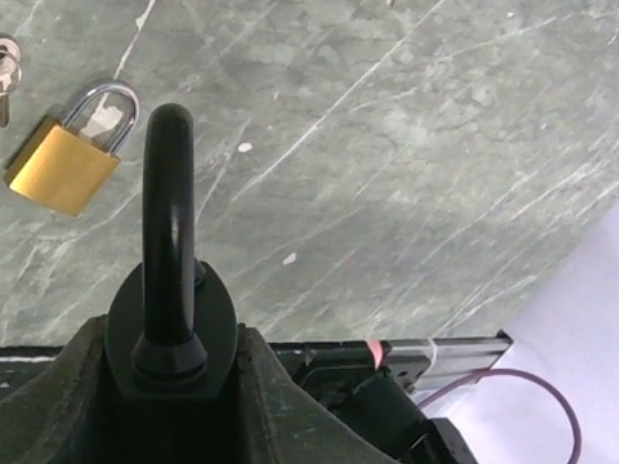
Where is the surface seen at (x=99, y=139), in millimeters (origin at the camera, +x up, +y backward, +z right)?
(38, -263, -86)

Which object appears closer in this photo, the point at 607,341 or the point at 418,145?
the point at 418,145

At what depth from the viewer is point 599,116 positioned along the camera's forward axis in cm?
54.9

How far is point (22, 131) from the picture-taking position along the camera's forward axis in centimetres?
23.8

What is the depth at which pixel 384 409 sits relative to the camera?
55.8cm

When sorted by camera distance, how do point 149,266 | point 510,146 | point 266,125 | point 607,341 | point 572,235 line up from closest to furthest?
point 149,266, point 266,125, point 510,146, point 572,235, point 607,341

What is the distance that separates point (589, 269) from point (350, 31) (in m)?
0.56

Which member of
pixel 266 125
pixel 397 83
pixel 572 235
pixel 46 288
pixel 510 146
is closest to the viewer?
pixel 46 288

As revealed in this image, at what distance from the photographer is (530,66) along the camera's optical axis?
436 mm

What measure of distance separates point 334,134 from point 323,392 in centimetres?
26.3

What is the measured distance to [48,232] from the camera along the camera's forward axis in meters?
0.28

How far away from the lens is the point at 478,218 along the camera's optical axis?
0.54 metres

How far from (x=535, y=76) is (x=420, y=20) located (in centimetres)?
13.6

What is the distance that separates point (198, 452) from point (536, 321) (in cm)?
75.0

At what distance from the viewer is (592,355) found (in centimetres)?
76.6

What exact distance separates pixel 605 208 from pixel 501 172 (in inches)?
9.89

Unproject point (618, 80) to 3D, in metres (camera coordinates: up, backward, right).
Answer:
(0.110, -0.527, 0.222)

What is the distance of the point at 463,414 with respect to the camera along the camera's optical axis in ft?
2.77

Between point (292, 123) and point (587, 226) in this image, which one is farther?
point (587, 226)

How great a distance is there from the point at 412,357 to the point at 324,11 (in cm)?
41.9

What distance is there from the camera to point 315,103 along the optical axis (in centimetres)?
33.3

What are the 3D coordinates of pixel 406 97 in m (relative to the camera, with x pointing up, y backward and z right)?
(0.073, -0.377, 0.051)
